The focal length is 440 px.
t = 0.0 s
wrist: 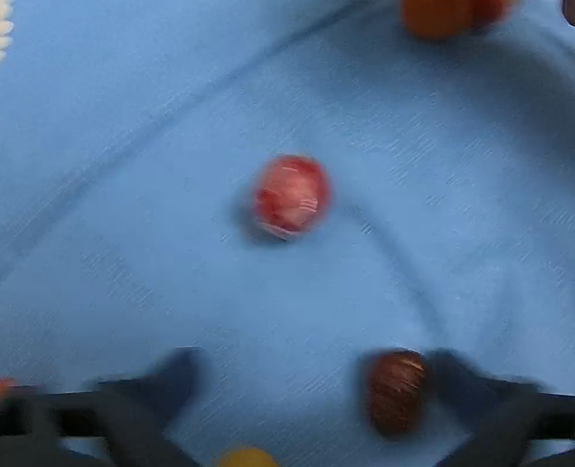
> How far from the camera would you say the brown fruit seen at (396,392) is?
131mm
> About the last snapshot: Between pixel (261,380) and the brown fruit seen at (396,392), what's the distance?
47mm
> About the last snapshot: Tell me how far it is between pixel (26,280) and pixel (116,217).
54mm
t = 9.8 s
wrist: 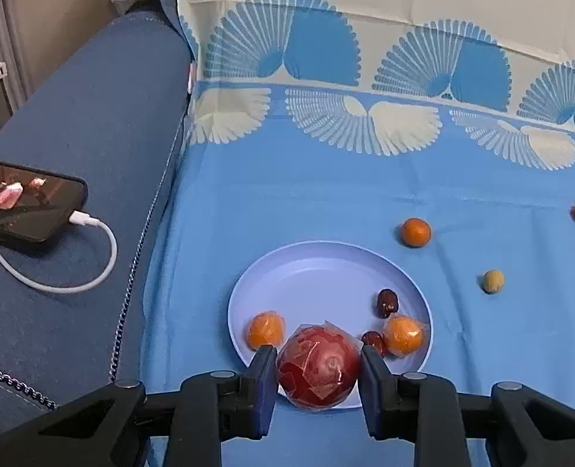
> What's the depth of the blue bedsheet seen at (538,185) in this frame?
628mm
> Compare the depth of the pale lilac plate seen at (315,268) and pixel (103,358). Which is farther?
The pale lilac plate seen at (315,268)
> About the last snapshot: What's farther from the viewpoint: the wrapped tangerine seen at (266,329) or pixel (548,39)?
Pixel (548,39)
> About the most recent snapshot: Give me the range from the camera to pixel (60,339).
272mm
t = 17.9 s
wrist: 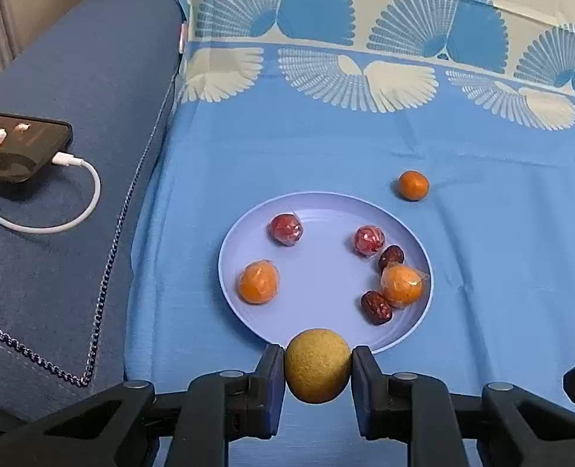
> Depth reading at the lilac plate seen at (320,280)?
415mm
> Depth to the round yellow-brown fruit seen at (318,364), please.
130mm
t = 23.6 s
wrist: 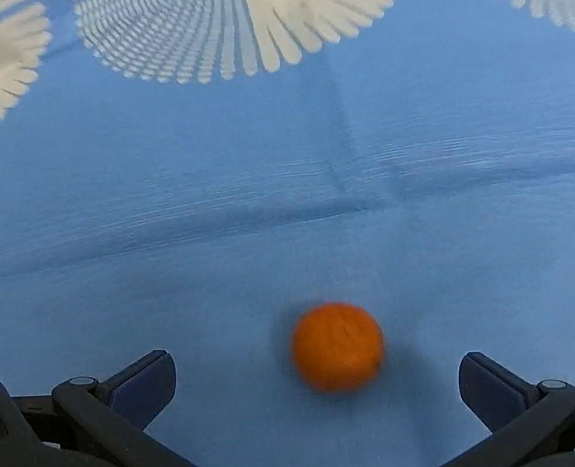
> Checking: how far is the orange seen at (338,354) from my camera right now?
163mm
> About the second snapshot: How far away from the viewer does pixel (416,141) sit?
691mm
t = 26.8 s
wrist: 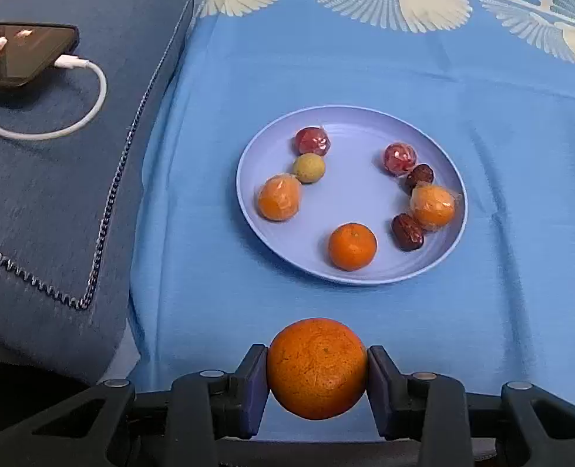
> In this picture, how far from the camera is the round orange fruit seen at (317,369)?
126mm
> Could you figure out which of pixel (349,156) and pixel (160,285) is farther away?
Pixel (349,156)
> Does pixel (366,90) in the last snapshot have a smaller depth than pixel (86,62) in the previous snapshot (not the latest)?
No
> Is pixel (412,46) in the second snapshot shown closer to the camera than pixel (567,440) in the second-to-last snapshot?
No
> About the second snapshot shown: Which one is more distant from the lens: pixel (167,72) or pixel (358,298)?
Pixel (167,72)
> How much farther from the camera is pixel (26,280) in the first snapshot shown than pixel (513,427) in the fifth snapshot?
98mm
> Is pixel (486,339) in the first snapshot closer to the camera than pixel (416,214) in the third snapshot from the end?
Yes
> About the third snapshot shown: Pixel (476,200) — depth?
514mm
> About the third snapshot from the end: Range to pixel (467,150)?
583mm
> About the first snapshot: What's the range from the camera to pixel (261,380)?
146mm
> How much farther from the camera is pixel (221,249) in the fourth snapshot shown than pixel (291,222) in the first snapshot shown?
62mm
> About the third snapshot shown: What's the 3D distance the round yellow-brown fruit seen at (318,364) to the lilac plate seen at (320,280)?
286mm
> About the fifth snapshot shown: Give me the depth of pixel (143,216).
353mm
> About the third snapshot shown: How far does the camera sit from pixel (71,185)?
306mm
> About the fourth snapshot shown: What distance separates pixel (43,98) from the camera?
291mm
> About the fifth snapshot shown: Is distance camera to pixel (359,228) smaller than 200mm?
No
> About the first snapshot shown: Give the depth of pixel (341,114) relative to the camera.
180mm
